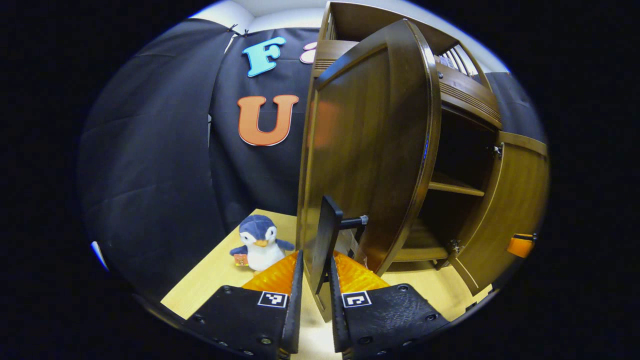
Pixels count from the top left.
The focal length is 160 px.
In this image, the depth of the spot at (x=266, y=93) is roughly 65.6 centimeters.
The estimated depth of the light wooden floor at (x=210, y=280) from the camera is 28.5 centimeters.
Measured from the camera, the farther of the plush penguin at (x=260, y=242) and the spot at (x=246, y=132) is the spot at (x=246, y=132).
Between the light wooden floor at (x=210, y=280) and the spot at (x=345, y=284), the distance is 45.2 centimeters.
